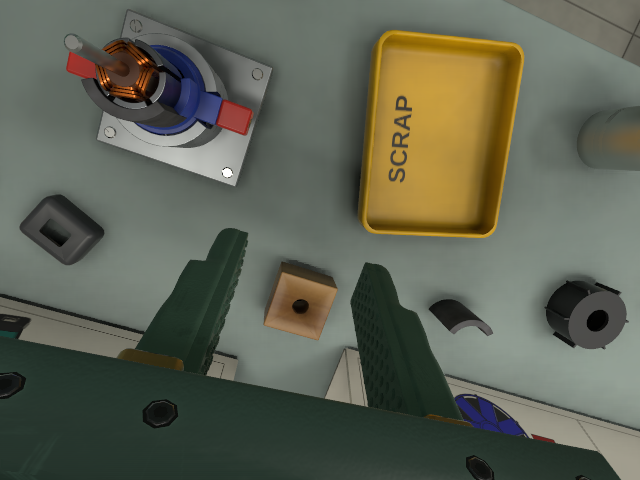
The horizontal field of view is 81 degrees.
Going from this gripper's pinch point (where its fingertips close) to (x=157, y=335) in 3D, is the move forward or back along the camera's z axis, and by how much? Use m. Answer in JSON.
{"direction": "back", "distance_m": 0.069}

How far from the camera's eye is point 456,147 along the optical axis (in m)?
0.263

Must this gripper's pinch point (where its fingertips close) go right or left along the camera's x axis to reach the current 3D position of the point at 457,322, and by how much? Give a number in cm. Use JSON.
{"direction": "right", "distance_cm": 10.1}

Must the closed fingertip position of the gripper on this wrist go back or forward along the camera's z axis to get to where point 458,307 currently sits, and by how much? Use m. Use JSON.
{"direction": "forward", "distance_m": 0.125}

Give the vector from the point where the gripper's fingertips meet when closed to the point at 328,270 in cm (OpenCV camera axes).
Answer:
(1.4, 1.1, 12.5)

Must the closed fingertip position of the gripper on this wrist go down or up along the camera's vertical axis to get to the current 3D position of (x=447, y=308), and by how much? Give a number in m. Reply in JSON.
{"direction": "down", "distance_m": 0.039}

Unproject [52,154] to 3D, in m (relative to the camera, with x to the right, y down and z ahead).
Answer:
(-0.170, -0.054, 0.241)

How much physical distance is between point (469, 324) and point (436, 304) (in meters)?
0.036

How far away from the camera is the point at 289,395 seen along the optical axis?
0.207 feet

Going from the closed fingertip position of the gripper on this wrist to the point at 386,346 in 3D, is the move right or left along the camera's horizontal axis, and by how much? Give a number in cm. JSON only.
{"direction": "right", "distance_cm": 2.6}

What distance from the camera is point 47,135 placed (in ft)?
0.780

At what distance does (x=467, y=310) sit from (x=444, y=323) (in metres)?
0.022

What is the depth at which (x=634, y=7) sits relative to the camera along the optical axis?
3.366 feet

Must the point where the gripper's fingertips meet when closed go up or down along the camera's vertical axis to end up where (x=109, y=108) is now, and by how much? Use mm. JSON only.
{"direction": "up", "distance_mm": 63}

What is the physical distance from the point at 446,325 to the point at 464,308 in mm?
25

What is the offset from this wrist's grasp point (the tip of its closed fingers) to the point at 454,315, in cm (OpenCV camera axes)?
(10.2, 4.2, 11.4)

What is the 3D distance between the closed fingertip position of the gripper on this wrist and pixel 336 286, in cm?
10.9

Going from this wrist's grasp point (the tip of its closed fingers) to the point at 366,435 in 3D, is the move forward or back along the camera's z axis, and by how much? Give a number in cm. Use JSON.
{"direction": "back", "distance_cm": 9.2}

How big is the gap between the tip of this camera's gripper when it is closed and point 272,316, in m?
0.111

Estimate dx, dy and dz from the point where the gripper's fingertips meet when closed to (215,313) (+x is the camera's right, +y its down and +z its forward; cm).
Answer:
(-1.9, 0.8, -5.5)
